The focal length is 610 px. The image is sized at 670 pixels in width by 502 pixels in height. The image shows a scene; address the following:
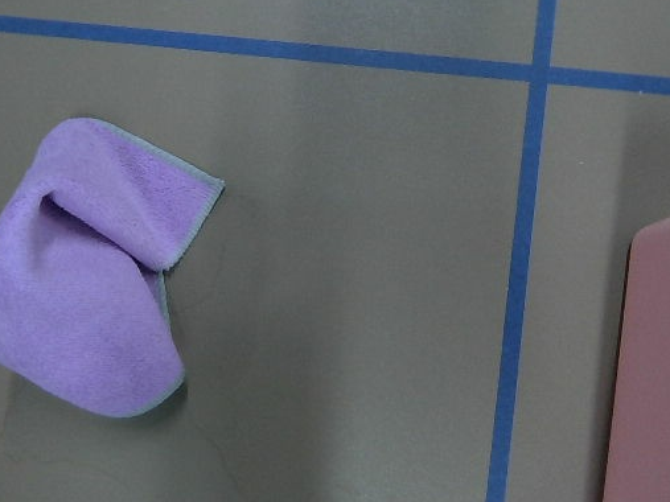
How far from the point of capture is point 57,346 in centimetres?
29.3

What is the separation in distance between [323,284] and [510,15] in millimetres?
190

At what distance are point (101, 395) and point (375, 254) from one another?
6.56 inches

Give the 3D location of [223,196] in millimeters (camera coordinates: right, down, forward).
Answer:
(-65, -32, 356)

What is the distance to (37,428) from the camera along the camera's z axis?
0.35 m

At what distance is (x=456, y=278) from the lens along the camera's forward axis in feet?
1.15

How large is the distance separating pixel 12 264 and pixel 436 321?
0.723ft

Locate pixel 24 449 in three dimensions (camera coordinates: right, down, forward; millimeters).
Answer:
(-182, 117, 352)

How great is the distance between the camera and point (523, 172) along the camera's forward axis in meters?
0.35

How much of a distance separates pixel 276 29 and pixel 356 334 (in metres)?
0.18

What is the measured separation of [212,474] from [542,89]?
290 mm

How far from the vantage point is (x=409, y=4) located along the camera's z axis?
1.171ft

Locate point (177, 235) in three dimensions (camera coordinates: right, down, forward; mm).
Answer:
(-92, -9, 352)

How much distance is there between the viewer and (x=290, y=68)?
1.171 feet

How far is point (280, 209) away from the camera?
35.4 centimetres

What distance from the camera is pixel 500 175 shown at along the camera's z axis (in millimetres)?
352

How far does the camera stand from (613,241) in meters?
0.35

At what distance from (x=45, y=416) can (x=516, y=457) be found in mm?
270
